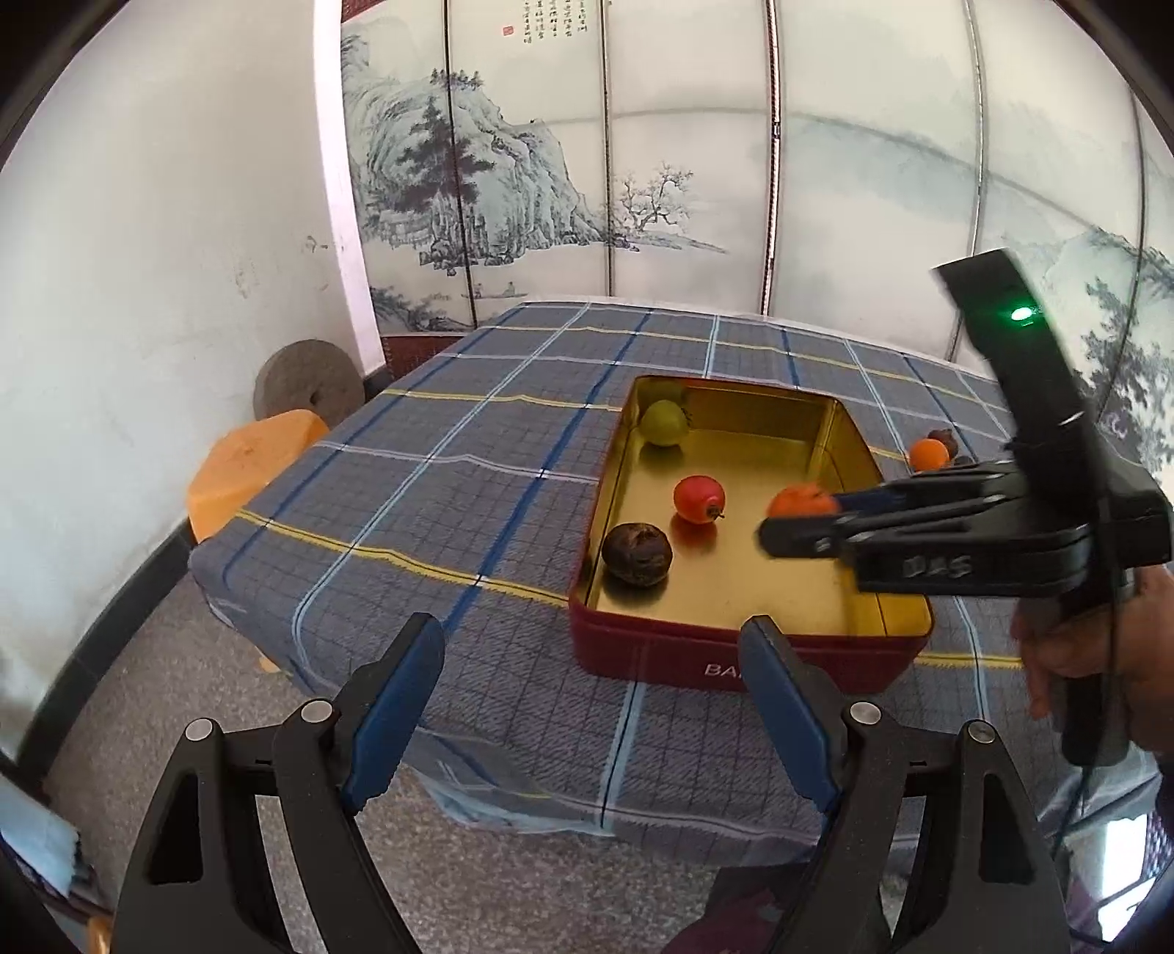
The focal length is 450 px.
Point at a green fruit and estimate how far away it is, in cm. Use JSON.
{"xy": [662, 425], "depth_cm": 34.5}
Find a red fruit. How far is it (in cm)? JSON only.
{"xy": [698, 498], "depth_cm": 27.6}
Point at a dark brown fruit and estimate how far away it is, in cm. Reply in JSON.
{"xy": [637, 551], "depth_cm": 24.2}
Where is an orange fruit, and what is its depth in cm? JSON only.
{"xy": [927, 455], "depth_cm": 31.2}
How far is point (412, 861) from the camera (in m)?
0.553
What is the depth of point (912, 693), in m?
0.180
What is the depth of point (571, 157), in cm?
101.3
